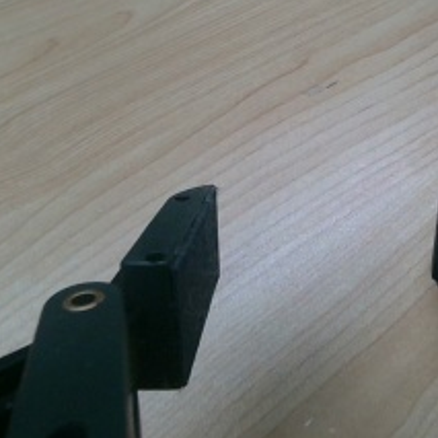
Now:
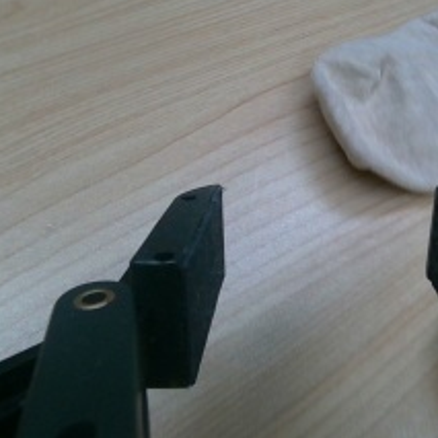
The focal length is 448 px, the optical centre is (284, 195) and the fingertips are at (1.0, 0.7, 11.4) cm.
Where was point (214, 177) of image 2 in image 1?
[230, 159]
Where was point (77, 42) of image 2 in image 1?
[104, 65]
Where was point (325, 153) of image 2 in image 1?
[322, 128]
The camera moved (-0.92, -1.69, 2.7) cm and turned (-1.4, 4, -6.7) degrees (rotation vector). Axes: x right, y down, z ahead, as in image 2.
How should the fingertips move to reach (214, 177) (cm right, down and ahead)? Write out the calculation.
Same point in image 1: (230, 159)
Lens distortion: small
With the camera's turn undone = (230, 159) rotated by (1.4, -4, 6.7) degrees = (203, 140)
Shift in y = 140 − 177 = -37 px
Pixels from centre = 140 − 195 = -55 px
Depth = (focal length × move down − pixels from centre × move ahead) ÷ shift = (448 × (-1.69) − (-55) × 2.7) ÷ (-37) = (-757.12 − (-148.5)) ÷ (-37) = -608.62 ÷ (-37) = 16.4 cm
Right of the camera = (x − centre x) × depth ÷ focal length = (214 − 284) × 16.4 ÷ 448 = -2.6 cm
Down from the camera = (y − centre y) × depth ÷ focal length = (177 − 195) × 16.4 ÷ 448 = -0.7 cm
Offset = (right, down, depth) − fingertips = (-2.6, -0.7, 16.4) − (1.0, 0.7, 11.4) = (-3.6, -1.4, 5.0) cm
Between the fingers? no
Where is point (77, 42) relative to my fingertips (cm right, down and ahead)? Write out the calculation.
Same point in image 1: (104, 65)
Lens distortion: small
With the camera's turn undone = (104, 65) rotated by (1.4, -4, 6.7) degrees = (83, 26)
Shift in y = 26 − 42 = -16 px
Pixels from centre = 26 − 195 = -169 px
Depth = (focal length × move down − pixels from centre × move ahead) ÷ shift = (448 × (-1.69) − (-169) × 2.7) ÷ (-16) = (-757.12 − (-456.3)) ÷ (-16) = -300.82 ÷ (-16) = 18.8 cm
Right of the camera = (x − centre x) × depth ÷ focal length = (77 − 284) × 18.8 ÷ 448 = -8.7 cm
Down from the camera = (y − centre y) × depth ÷ focal length = (42 − 195) × 18.8 ÷ 448 = -6.4 cm
Offset = (right, down, depth) − fingertips = (-8.7, -6.4, 18.8) − (1.0, 0.7, 11.4) = (-9.7, -7.1, 7.4) cm
Between the fingers? no
